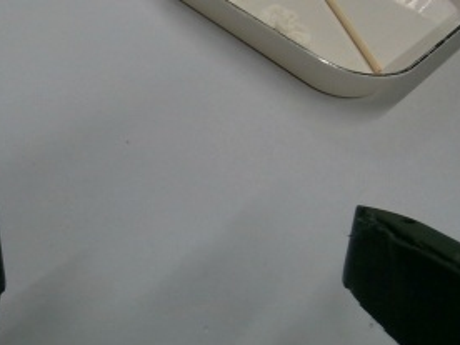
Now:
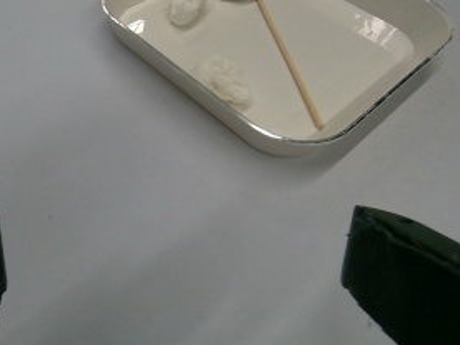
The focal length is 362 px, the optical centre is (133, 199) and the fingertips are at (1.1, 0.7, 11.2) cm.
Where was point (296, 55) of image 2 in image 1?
[346, 12]
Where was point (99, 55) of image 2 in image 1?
[156, 11]
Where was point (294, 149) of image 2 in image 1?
[358, 83]
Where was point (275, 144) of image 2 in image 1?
[342, 78]
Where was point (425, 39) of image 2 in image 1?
out of view
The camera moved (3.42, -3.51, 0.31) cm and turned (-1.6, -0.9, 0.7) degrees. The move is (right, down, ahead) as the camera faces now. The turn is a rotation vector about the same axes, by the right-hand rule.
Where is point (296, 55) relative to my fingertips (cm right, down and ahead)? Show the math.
In image 1: (346, 12)
Lens distortion: small
Without the rotation = (346, 12) rotated by (1.6, 0.9, -0.7) degrees = (355, -6)
Disparity in y = -6 − 55 = -61 px
Pixels from centre = -6 − 199 = -205 px
Depth = (focal length × move down − pixels from centre × move ahead) / disparity = (362 × (-3.51) − (-205) × 0.31) / (-61) = (-1270.62 − (-63.55)) / (-61) = -1207.07 / (-61) = 19.8 cm
Right of the camera = (x − centre x) × depth / focal length = (296 − 133) × 19.8 / 362 = 8.9 cm
Down from the camera = (y − centre y) × depth / focal length = (55 − 199) × 19.8 / 362 = -7.9 cm
Offset = (right, down, depth) − fingertips = (8.9, -7.9, 19.8) − (1.1, 0.7, 11.2) = (7.8, -8.6, 8.6) cm
Would the fingertips close on that exact spot? no
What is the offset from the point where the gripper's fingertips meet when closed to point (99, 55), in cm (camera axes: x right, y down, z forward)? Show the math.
In image 1: (156, 11)
Lens distortion: small
Without the rotation = (156, 11) rotated by (1.6, 0.9, -0.7) degrees = (160, -3)
Disparity in x = 160 − 99 = 61 px
Pixels from centre = 160 − 133 = 27 px
Depth = (focal length × move right − pixels from centre × move ahead) / disparity = (362 × 3.42 − 27 × 0.31) / 61 = (1238.04 − 8.37) / 61 = 1229.67 / 61 = 20.2 cm
Right of the camera = (x − centre x) × depth / focal length = (99 − 133) × 20.2 / 362 = -1.9 cm
Down from the camera = (y − centre y) × depth / focal length = (55 − 199) × 20.2 / 362 = -8.0 cm
Offset = (right, down, depth) − fingertips = (-1.9, -8.0, 20.2) − (1.1, 0.7, 11.2) = (-3.0, -8.7, 9.0) cm
Would the fingertips close on that exact spot? no
